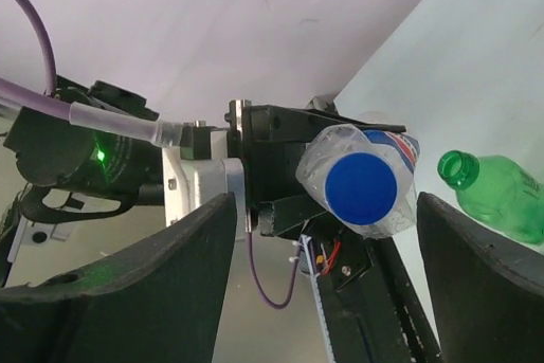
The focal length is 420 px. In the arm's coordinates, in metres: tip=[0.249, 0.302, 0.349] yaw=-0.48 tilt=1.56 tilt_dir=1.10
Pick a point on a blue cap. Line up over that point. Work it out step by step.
Blue cap: at (361, 186)
Going straight down, the gripper lands at: (379, 224)
Error right in the picture ≈ -0.001 m
Error up in the picture ≈ 0.014 m
Picture right, in the arm's axes = (cos(yaw), sin(yaw)) = (cos(-0.48), sin(-0.48)) = (0.887, -0.462)
Picture up, in the arm's axes = (-sin(yaw), cos(yaw)) = (0.462, 0.887)
Move = error right × picture right + error up × picture up = -0.001 × (0.887, -0.462) + 0.014 × (0.462, 0.887) = (0.006, 0.013) m
New position = tip + move = (0.249, 0.302) + (0.006, 0.013) = (0.255, 0.315) m
Distance to move = √(0.006² + 0.013²) = 0.014 m
Already lined up (within 0.02 m)? 0.014 < 0.02, so yes
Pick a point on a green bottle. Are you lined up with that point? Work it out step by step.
Green bottle: at (497, 194)
Going straight down, the gripper lands at: (379, 224)
Error right in the picture ≈ -0.022 m (measured parallel to the ground, though from here the point appears right of the landing spot)
Error up in the picture ≈ 0.105 m
Picture right, in the arm's axes = (cos(yaw), sin(yaw)) = (cos(-0.48), sin(-0.48)) = (0.887, -0.462)
Picture up, in the arm's axes = (-sin(yaw), cos(yaw)) = (0.462, 0.887)
Move = error right × picture right + error up × picture up = -0.022 × (0.887, -0.462) + 0.105 × (0.462, 0.887) = (0.029, 0.103) m
New position = tip + move = (0.249, 0.302) + (0.029, 0.103) = (0.278, 0.405) m
Distance to move = √(0.029² + 0.103²) = 0.107 m
Lined up (within 0.02 m)? 0.107 ≥ 0.02, so no
